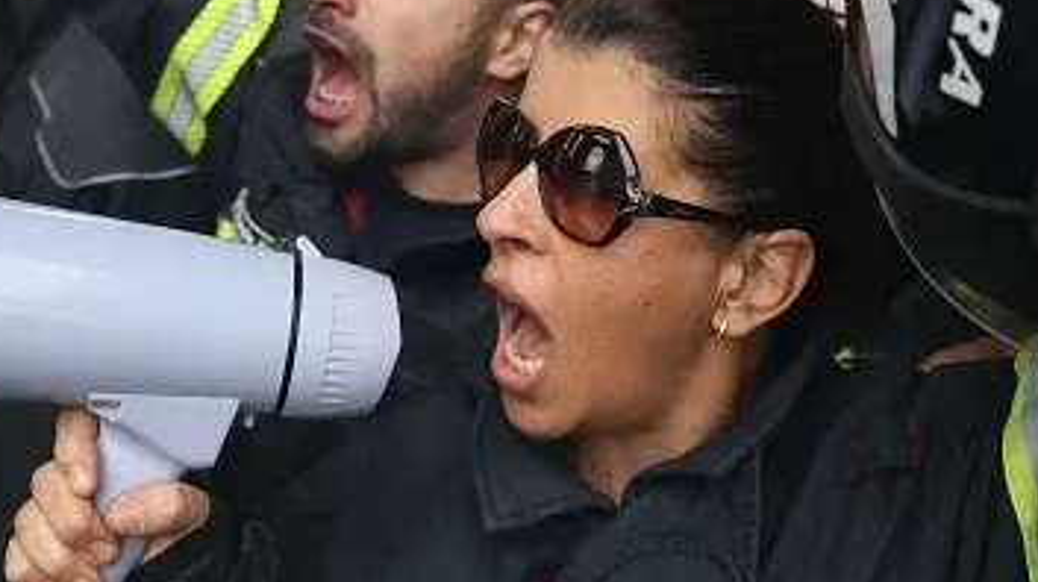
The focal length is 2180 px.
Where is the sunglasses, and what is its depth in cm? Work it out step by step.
Position in the image: (577, 177)
Opposite edges: (477, 136), (751, 227)
Span in the image = sqrt((751 - 477)^2 + (227 - 136)^2) = 289 px
Real span: about 12.3 cm
Depth = focal length * real span / span in the image = 2180 * 12.3 / 289 = 92.8 cm
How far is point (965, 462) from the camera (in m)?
0.91
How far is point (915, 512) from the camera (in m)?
0.91
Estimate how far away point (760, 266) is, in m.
0.96
